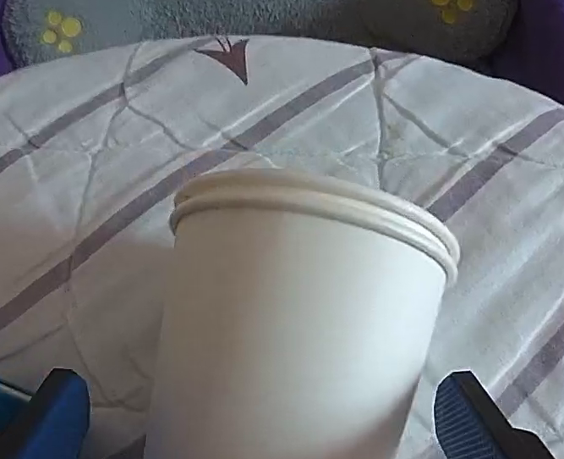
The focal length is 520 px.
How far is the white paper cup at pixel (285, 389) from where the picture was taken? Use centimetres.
9.7cm

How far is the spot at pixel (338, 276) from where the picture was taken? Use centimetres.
10.0cm

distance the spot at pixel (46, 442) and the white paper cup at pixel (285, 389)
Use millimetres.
48mm

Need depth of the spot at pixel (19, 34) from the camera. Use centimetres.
54.9cm

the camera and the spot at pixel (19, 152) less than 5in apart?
no

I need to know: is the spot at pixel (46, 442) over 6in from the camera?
no

